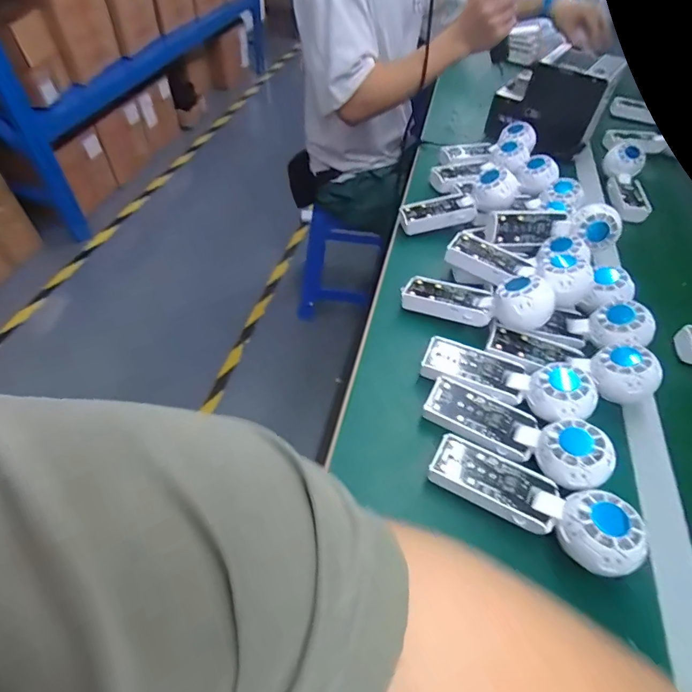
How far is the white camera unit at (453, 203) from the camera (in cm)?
61.9
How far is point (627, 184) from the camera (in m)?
0.686
